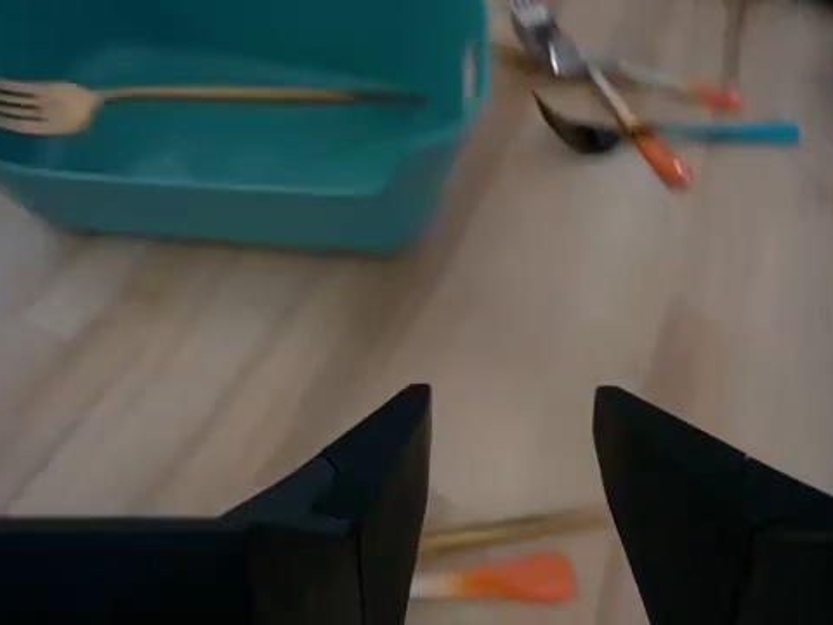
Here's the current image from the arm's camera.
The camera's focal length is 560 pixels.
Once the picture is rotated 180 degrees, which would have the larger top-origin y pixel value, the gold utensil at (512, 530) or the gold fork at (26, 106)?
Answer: the gold fork
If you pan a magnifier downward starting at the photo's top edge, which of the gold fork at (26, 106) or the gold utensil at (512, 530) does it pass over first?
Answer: the gold fork
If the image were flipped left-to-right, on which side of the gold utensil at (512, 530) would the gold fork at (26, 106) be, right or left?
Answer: right
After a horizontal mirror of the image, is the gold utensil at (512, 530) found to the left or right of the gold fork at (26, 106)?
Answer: left
